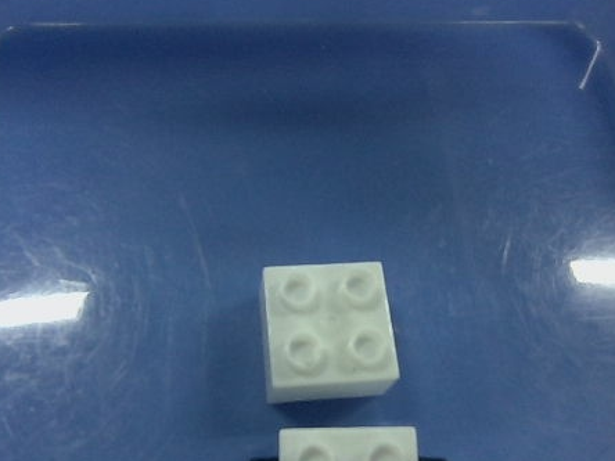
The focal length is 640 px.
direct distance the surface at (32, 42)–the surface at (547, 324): 7.4 inches
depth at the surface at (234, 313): 7.1 inches
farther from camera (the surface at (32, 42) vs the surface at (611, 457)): The surface at (32, 42)
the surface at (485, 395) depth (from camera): 7.0 inches
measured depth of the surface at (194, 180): 7.8 inches
